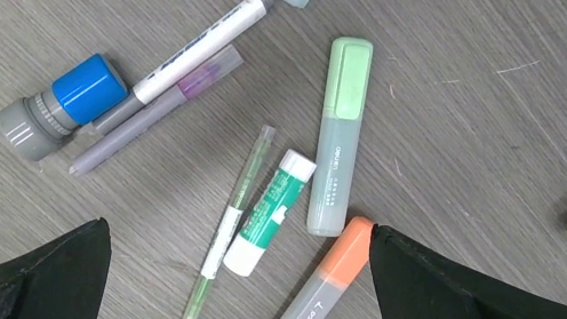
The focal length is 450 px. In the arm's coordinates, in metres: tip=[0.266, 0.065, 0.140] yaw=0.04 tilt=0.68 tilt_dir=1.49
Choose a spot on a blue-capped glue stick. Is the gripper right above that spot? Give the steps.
Blue-capped glue stick: at (37, 125)
Going straight down, the gripper lands at: (220, 171)
Error right in the image ≈ -0.096 m
Error up in the image ≈ 0.030 m
Image right, in the arm's axes = (cos(yaw), sin(yaw)) = (cos(0.04), sin(0.04)) = (0.999, 0.040)
Image up, in the arm's axes = (-sin(yaw), cos(yaw)) = (-0.040, 0.999)
Move = error right × image right + error up × image up = -0.096 × (0.999, 0.040) + 0.030 × (-0.040, 0.999) = (-0.097, 0.026) m
Target = tip + move = (0.266, 0.065) + (-0.097, 0.026) = (0.169, 0.091) m
Distance to move = √((-0.097)² + 0.026²) = 0.100 m
Lined up (within 0.02 m)? 0.100 ≥ 0.02, so no
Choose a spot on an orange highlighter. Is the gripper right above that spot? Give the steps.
Orange highlighter: at (348, 256)
Going straight down, the gripper lands at: (220, 171)
Error right in the image ≈ 0.078 m
Error up in the image ≈ -0.052 m
Image right, in the arm's axes = (cos(yaw), sin(yaw)) = (cos(0.04), sin(0.04)) = (0.999, 0.040)
Image up, in the arm's axes = (-sin(yaw), cos(yaw)) = (-0.040, 0.999)
Move = error right × image right + error up × image up = 0.078 × (0.999, 0.040) + (-0.052) × (-0.040, 0.999) = (0.080, -0.049) m
Target = tip + move = (0.266, 0.065) + (0.080, -0.049) = (0.346, 0.016) m
Distance to move = √(0.080² + (-0.049)²) = 0.094 m
Lined up (within 0.02 m)? 0.094 ≥ 0.02, so no
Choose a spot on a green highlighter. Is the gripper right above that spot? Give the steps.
Green highlighter: at (350, 63)
Going straight down, the gripper lands at: (220, 171)
Error right in the image ≈ 0.072 m
Error up in the image ≈ 0.063 m
Image right, in the arm's axes = (cos(yaw), sin(yaw)) = (cos(0.04), sin(0.04)) = (0.999, 0.040)
Image up, in the arm's axes = (-sin(yaw), cos(yaw)) = (-0.040, 0.999)
Move = error right × image right + error up × image up = 0.072 × (0.999, 0.040) + 0.063 × (-0.040, 0.999) = (0.069, 0.066) m
Target = tip + move = (0.266, 0.065) + (0.069, 0.066) = (0.335, 0.131) m
Distance to move = √(0.069² + 0.066²) = 0.095 m
Lined up (within 0.02 m)? 0.095 ≥ 0.02, so no
